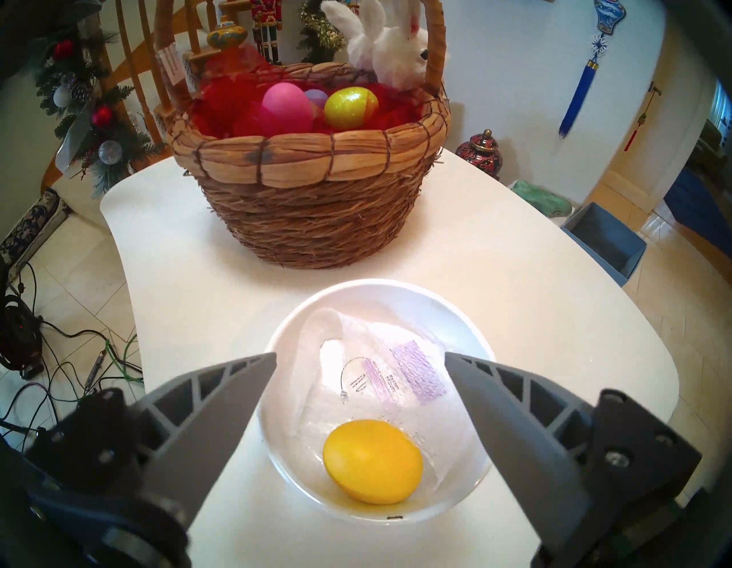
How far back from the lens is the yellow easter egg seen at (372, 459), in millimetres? ~126mm.
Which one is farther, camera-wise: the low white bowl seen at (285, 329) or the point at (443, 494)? The low white bowl seen at (285, 329).
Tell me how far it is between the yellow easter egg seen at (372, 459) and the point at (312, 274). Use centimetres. ~17.0cm.
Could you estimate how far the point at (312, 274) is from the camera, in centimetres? ~26.0cm.
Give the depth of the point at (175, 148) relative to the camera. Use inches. ~6.9in.
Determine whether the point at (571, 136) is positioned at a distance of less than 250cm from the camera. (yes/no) Yes.
